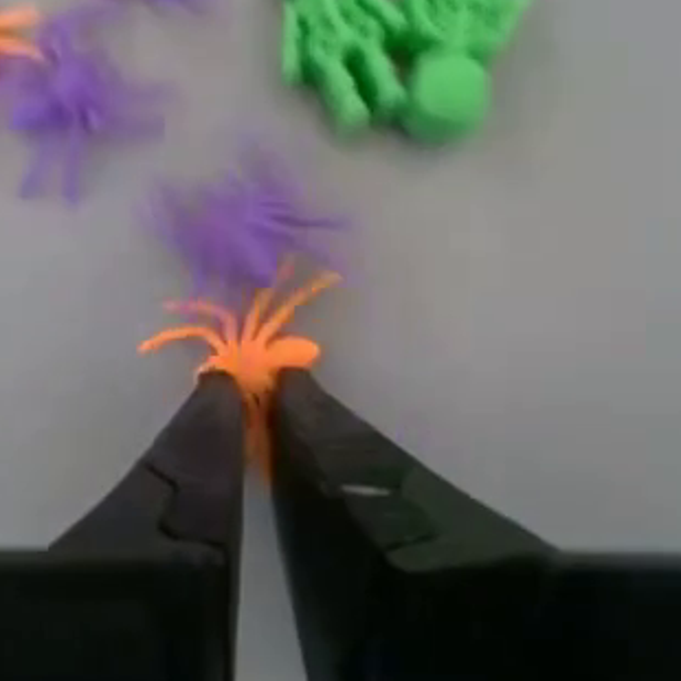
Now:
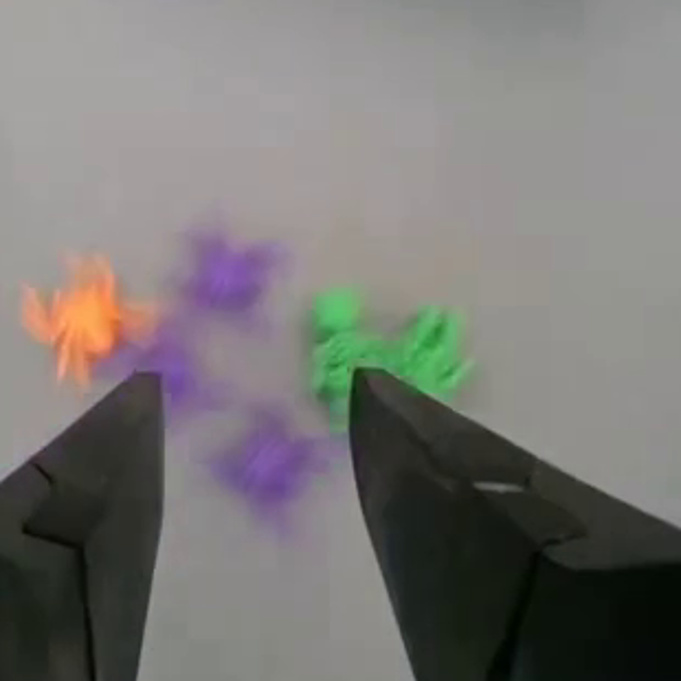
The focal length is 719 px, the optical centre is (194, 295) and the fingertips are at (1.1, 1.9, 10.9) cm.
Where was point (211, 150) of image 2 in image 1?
out of view
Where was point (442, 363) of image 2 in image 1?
[482, 0]
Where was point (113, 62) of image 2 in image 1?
out of view
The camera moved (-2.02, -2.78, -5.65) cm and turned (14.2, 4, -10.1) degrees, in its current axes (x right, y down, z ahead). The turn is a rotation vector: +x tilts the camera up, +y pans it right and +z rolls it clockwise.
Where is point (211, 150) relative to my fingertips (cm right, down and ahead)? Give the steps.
Same point in image 1: out of view, so can't triangulate
Depth ~ 21.0 cm
Right of the camera = (x - centre x) * depth / focal length = (211 - 194) * 21.0 / 719 = 0.5 cm
Down from the camera = (y - centre y) * depth / focal length = (150 - 295) * 21.0 / 719 = -4.2 cm
From the fingertips = (right, down, depth) - fingertips = (0.5, -4.2, 21.0) - (1.1, 1.9, 10.9) = (-0.6, -6.1, 10.1) cm
Would the fingertips close on that exact spot? no
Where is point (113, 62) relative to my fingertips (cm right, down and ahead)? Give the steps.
Same point in image 1: out of view, so can't triangulate
Depth ~ 22.2 cm
Right of the camera = (x - centre x) * depth / focal length = (113 - 194) * 22.2 / 719 = -2.5 cm
Down from the camera = (y - centre y) * depth / focal length = (62 - 295) * 22.2 / 719 = -7.2 cm
From the fingertips = (right, down, depth) - fingertips = (-2.5, -7.2, 22.2) - (1.1, 1.9, 10.9) = (-3.6, -9.1, 11.3) cm
Would the fingertips close on that exact spot? no
